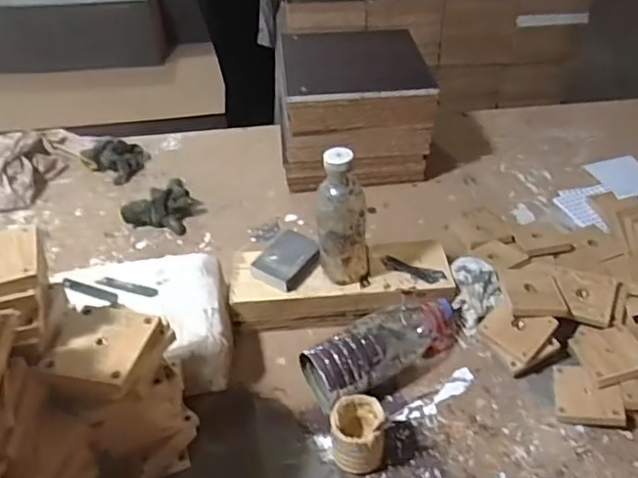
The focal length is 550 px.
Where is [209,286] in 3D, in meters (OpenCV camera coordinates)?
(-0.158, 0.068, 0.817)

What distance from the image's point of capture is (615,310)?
81.3cm

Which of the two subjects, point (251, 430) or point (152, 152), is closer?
point (251, 430)

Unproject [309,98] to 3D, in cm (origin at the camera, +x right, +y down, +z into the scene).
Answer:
(-1.6, -26.3, 101.6)

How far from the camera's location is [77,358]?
51.4 centimetres

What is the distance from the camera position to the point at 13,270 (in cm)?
49.0

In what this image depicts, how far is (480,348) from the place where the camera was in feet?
2.81

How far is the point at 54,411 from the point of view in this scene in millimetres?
533

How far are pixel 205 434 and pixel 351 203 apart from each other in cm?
35.9

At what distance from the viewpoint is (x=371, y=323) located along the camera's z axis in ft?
2.53

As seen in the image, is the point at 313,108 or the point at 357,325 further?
the point at 313,108

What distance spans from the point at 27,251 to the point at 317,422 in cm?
42.0

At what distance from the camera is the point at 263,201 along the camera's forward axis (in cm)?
109.5

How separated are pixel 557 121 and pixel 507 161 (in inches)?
9.06

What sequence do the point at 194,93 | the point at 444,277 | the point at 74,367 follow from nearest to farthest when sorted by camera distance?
1. the point at 74,367
2. the point at 444,277
3. the point at 194,93

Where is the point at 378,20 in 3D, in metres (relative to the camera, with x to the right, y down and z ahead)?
(0.223, -0.824, 2.025)

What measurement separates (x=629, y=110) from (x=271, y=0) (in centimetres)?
137.0

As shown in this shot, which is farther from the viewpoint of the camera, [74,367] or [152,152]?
[152,152]

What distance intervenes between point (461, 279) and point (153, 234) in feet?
1.87

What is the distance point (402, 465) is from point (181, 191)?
0.65 m

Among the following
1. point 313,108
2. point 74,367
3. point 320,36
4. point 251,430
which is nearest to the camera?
point 74,367

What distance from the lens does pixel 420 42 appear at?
210.0 centimetres

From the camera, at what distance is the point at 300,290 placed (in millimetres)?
837
